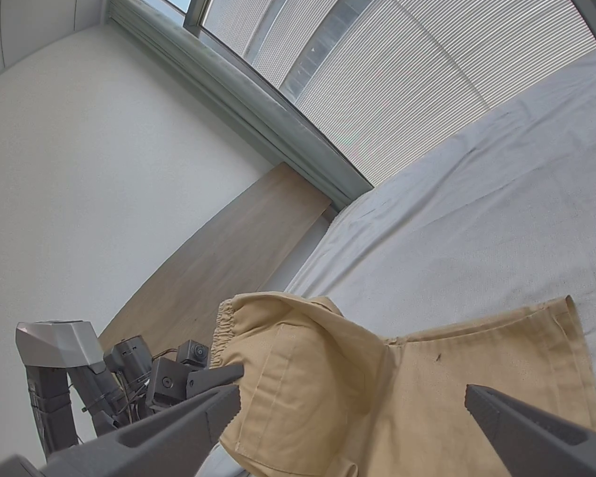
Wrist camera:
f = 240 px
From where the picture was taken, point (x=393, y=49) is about 893 millimeters away.
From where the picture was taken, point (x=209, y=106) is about 1480 millimeters away.
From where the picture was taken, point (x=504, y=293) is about 200 millimeters away.
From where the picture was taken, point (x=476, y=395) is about 63 millimeters away.
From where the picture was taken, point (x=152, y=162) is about 1203 millimeters away.
